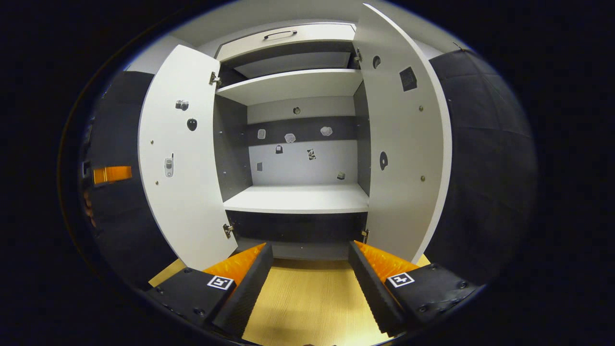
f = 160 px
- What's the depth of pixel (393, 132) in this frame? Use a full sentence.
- In camera coordinates, pixel (393, 132) has a depth of 21.9 centimeters.
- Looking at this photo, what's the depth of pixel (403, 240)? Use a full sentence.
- As far as I can tell, pixel (403, 240) is 18.3 centimeters from the camera.
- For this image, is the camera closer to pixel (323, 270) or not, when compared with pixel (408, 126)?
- nope
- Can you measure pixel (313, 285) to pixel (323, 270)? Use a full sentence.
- The distance of pixel (313, 285) from pixel (323, 270) is about 8.2 centimeters.
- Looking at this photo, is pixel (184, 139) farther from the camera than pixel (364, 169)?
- nope
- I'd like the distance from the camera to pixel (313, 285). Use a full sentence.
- The camera sees pixel (313, 285) at a depth of 40.8 centimeters.
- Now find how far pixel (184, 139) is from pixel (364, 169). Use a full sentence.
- Pixel (364, 169) and pixel (184, 139) are 56.9 centimeters apart.
